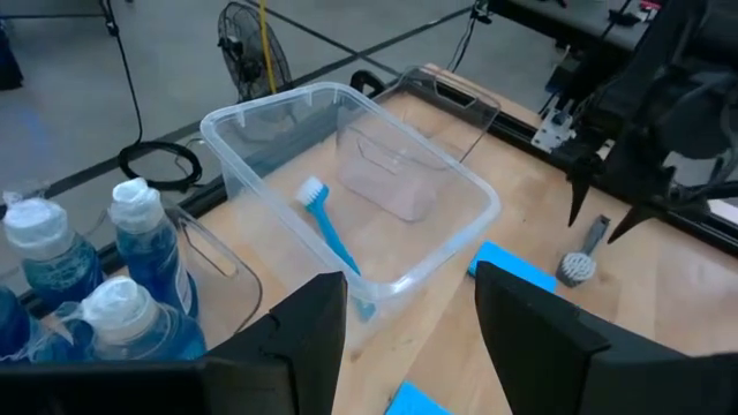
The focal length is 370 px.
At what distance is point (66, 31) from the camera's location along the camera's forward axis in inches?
88.25

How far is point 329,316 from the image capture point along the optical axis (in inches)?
3.23

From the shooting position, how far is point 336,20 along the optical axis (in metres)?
3.224

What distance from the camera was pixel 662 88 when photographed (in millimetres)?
399

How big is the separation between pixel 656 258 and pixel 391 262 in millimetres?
428

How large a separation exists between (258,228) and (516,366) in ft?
1.169

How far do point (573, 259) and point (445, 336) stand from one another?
213mm

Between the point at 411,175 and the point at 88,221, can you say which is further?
the point at 88,221

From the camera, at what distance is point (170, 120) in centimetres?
187.6

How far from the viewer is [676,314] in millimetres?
497

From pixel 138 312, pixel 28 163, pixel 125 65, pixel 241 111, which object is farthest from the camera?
pixel 125 65

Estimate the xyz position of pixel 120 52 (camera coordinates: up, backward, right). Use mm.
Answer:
(947, -2204, -1500)

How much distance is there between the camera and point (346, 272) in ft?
0.856

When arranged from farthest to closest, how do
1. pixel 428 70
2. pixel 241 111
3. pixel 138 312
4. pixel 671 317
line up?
pixel 428 70 → pixel 671 317 → pixel 241 111 → pixel 138 312

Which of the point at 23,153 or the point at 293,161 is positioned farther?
the point at 23,153

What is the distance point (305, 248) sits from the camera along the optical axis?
27.1 centimetres

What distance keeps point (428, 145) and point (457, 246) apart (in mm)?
135

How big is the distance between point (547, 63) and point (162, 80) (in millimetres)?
3103

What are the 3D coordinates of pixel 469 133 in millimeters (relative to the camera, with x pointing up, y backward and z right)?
(149, -711, 187)

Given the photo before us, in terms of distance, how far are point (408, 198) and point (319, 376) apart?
399 millimetres

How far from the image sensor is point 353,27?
3175 mm

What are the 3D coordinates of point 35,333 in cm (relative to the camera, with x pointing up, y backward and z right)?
(-8.0, -24.0, -21.8)

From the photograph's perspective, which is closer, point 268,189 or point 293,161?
point 268,189
